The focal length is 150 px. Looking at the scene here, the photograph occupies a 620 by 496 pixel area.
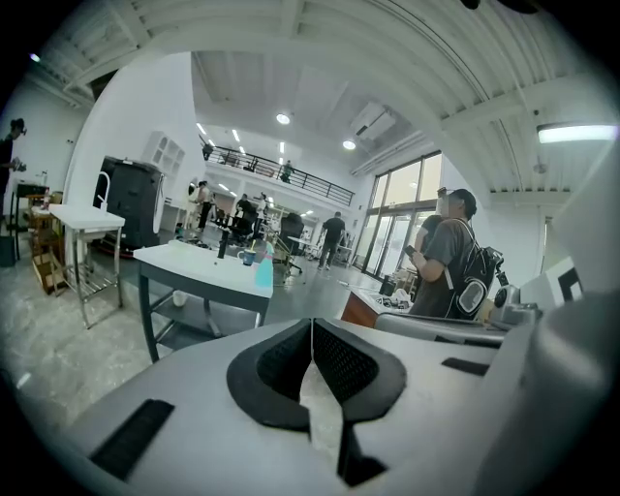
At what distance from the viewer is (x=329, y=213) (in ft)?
20.946

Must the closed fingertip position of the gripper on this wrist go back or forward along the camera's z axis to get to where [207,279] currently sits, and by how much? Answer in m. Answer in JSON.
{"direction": "forward", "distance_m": 0.414}

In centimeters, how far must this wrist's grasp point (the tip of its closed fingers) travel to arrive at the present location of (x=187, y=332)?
86.2

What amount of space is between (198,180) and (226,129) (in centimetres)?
304.5

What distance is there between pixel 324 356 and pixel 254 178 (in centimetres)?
642.9

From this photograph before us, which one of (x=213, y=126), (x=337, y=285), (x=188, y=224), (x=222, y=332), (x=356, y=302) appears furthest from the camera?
(x=213, y=126)

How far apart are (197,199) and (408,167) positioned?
6.965 metres

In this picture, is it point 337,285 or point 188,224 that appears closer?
point 337,285

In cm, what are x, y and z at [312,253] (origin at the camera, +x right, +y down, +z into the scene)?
(6.3, 19.8, 487.0)

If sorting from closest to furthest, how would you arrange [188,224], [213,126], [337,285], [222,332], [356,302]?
[222,332]
[356,302]
[337,285]
[188,224]
[213,126]

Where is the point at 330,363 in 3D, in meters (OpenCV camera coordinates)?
(0.013, 0.074, 0.077)

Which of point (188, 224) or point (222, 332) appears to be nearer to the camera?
point (222, 332)

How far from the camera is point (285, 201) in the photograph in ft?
19.912

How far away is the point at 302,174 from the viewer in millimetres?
5989

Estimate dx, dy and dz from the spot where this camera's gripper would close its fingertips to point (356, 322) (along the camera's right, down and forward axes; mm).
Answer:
(324, 483, 845)

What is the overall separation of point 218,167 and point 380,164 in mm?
6374

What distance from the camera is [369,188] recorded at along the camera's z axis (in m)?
5.946

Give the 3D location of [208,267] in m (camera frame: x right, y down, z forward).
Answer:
(-0.501, 0.101, 0.633)

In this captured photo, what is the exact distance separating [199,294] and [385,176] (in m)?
6.820

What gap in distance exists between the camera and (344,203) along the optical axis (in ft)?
20.804

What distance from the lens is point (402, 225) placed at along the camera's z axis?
414.5 cm

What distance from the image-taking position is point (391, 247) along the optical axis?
14.240 ft

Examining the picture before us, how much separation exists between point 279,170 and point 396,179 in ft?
15.440

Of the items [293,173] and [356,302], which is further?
[293,173]

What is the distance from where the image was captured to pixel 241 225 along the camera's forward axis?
11.955 feet

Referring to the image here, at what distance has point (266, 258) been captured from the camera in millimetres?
645

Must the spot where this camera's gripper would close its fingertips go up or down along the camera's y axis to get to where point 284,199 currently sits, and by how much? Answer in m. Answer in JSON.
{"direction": "up", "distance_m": 2.114}
